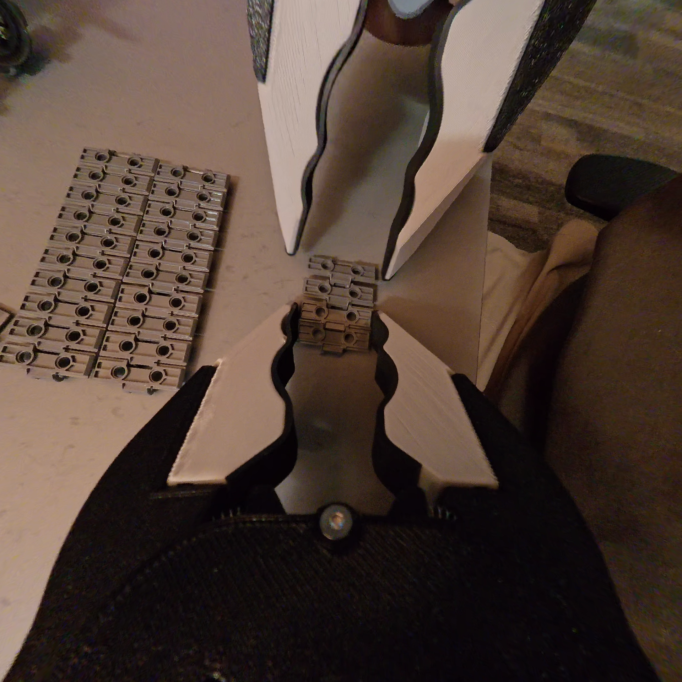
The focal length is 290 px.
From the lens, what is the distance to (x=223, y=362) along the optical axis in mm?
97

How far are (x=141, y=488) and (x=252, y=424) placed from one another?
2.6 centimetres

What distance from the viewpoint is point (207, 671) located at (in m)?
0.04

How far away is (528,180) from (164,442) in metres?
1.50

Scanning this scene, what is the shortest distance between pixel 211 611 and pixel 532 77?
15.4cm

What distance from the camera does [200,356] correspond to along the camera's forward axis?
0.14m

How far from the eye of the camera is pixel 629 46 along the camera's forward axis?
142.4 cm

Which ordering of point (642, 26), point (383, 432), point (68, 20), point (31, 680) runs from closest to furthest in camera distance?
point (31, 680) < point (383, 432) < point (68, 20) < point (642, 26)

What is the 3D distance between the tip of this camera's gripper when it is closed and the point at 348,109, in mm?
143

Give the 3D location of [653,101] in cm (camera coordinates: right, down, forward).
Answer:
(146.8, -112.7, 134.6)

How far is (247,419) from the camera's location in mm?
77

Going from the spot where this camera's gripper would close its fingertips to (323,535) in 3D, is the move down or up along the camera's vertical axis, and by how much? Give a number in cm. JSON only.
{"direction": "down", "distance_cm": 4.9}

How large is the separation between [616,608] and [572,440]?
131mm

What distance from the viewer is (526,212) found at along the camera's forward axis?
3.644 ft

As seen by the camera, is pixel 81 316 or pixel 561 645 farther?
pixel 81 316

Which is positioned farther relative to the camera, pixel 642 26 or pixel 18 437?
pixel 642 26

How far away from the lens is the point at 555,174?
46.16 inches

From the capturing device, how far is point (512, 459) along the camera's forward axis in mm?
68

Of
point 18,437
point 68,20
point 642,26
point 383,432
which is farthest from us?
point 642,26

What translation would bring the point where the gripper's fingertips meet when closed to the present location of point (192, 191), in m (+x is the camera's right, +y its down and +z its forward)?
(-0.080, -0.066, 0.002)

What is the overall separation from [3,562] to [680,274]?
0.33 metres

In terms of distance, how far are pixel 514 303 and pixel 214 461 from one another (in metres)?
0.31

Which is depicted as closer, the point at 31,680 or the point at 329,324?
the point at 31,680

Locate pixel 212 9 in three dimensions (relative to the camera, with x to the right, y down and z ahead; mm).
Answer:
(-87, -225, 194)

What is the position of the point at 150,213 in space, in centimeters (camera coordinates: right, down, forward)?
(-9.9, -6.7, 14.9)

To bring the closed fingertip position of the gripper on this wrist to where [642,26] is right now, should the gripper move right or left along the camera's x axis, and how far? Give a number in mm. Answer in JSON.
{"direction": "right", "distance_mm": 1555}

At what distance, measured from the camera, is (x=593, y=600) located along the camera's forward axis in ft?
0.15
